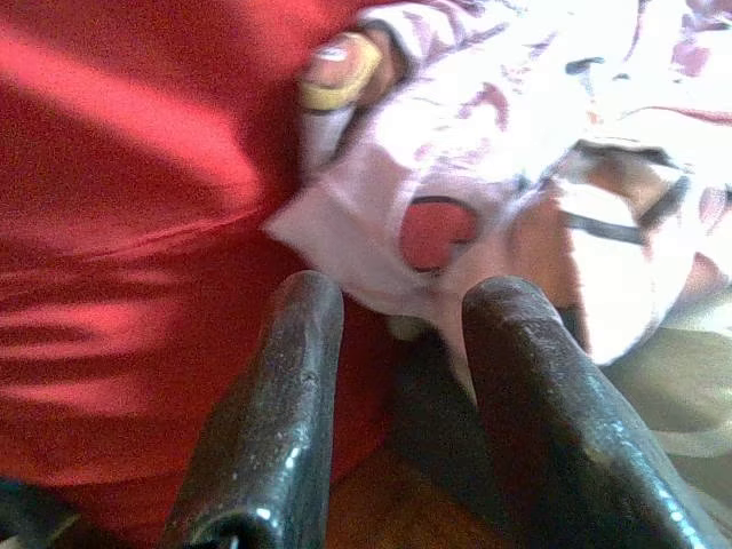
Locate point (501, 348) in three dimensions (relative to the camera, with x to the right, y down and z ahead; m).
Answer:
(0.024, 0.013, 0.080)

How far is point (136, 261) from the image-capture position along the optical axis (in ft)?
0.78

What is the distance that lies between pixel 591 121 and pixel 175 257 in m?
0.29

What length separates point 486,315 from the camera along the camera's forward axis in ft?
0.29

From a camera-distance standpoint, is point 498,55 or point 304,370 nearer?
point 304,370

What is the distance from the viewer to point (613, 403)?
0.06 meters

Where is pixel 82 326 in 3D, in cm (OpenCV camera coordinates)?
(-15.3, 3.0, 25.2)

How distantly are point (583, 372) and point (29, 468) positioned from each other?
38.7 centimetres

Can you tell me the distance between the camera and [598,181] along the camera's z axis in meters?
0.28

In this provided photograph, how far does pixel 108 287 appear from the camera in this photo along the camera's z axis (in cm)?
24.3

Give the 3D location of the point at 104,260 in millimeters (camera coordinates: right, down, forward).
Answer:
(-127, -5, 225)

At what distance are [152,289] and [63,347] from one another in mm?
57

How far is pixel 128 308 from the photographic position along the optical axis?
26.2 cm

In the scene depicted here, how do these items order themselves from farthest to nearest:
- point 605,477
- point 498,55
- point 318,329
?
point 498,55 → point 318,329 → point 605,477

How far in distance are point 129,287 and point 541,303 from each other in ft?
0.76

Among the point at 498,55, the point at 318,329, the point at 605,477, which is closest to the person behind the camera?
the point at 605,477

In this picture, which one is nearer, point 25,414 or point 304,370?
point 304,370

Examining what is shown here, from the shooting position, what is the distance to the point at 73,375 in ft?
0.90

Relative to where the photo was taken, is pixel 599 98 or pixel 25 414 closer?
pixel 25 414

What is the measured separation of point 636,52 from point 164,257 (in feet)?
1.36

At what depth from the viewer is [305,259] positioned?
1.013ft

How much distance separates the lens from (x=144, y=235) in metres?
0.23
